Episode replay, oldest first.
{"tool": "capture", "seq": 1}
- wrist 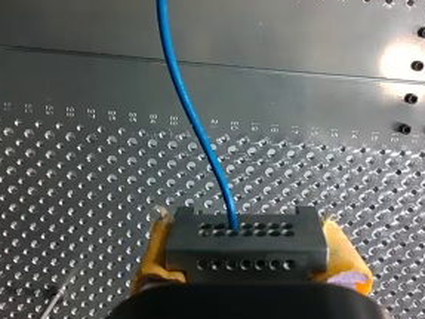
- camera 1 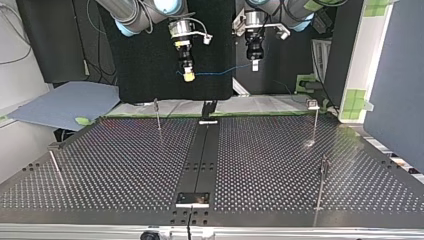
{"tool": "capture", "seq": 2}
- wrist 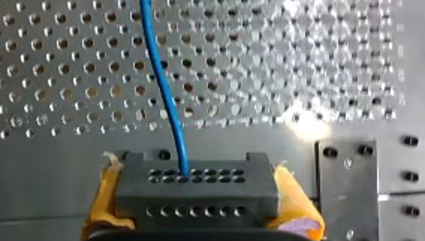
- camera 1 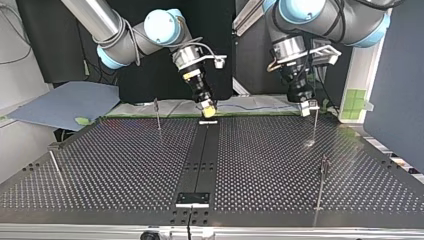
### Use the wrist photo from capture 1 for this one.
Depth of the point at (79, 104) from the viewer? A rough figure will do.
Around 0.44 meters.

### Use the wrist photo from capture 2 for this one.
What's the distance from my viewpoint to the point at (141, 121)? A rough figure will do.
I'd estimate 0.37 meters.

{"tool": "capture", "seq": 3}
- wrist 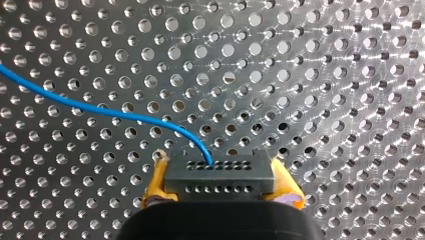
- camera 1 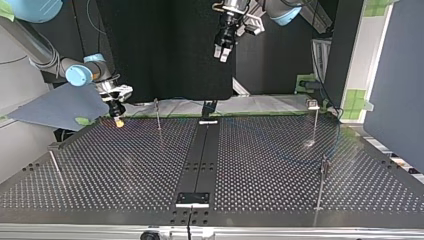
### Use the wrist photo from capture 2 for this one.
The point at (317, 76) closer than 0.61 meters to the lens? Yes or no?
yes

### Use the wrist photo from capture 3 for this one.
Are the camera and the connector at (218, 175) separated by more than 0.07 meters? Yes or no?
yes

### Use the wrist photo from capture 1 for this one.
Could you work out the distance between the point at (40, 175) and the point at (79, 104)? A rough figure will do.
They're about 0.09 meters apart.

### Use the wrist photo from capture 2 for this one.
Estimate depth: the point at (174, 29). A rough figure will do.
About 0.37 meters from the camera.

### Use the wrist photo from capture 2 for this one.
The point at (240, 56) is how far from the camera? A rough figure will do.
The point at (240, 56) sits about 0.38 meters away.

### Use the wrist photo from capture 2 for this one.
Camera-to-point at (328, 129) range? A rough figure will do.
Estimated at 0.39 meters.

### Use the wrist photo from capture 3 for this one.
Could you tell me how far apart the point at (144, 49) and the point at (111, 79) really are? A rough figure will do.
Best guess: 0.03 meters.

